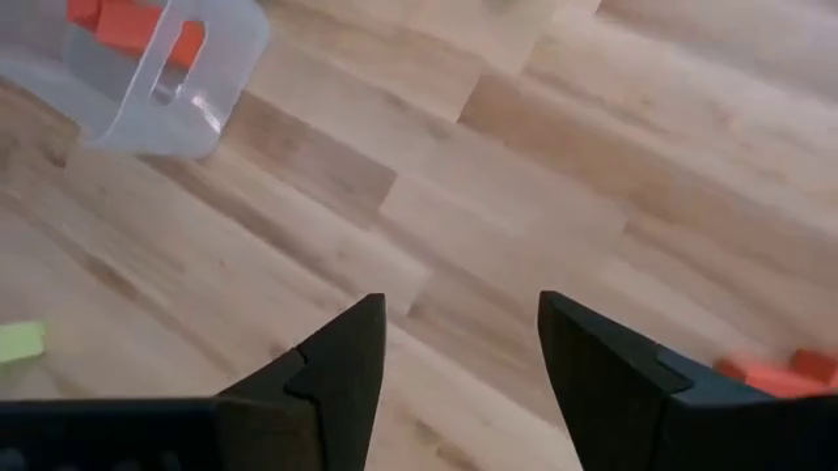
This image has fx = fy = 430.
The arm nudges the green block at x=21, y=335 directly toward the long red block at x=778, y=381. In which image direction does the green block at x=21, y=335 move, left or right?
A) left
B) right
B
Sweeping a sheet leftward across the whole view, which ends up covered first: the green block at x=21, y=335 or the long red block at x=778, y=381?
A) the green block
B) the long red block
B
